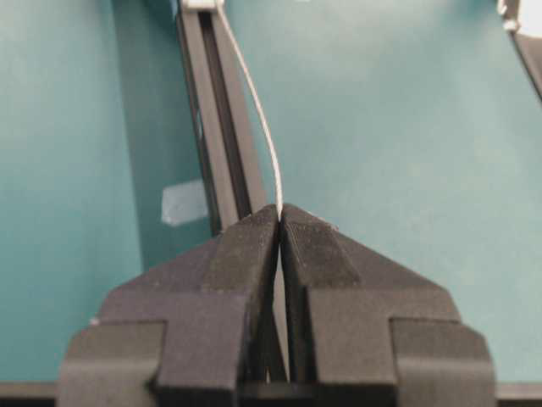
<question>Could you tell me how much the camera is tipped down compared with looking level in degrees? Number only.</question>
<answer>61</answer>
